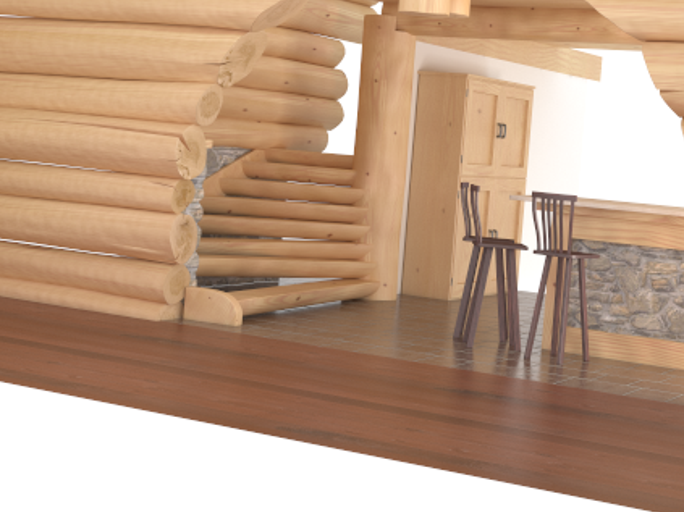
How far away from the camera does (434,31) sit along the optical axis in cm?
1432

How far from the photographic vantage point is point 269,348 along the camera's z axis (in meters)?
10.9

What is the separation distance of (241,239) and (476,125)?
311cm

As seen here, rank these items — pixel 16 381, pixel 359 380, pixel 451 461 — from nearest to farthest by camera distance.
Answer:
pixel 451 461
pixel 16 381
pixel 359 380

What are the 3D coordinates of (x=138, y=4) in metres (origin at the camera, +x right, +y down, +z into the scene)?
(-1.70, -2.11, 11.95)

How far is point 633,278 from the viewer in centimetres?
1161

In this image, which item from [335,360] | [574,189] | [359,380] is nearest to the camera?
[359,380]

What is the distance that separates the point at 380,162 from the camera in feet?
47.9

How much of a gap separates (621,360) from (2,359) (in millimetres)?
4949

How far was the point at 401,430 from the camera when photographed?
8146 mm

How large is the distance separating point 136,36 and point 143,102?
1.86 ft

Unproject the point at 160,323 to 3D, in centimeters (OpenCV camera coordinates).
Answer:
(-146, 54, 1171)

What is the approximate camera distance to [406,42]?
1453 centimetres

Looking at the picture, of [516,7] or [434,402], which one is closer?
[434,402]

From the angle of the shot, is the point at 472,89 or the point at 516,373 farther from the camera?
the point at 472,89

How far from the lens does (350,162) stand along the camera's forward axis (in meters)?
14.9

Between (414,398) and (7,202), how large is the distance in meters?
5.09

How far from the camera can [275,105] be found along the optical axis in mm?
15096

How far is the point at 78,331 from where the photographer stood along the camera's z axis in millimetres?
10926

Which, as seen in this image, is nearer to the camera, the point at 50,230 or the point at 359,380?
the point at 359,380

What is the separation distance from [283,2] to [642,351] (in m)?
4.01

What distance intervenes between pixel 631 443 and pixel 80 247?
19.0ft

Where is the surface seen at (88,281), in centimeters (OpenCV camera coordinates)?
(-214, 21, 1227)
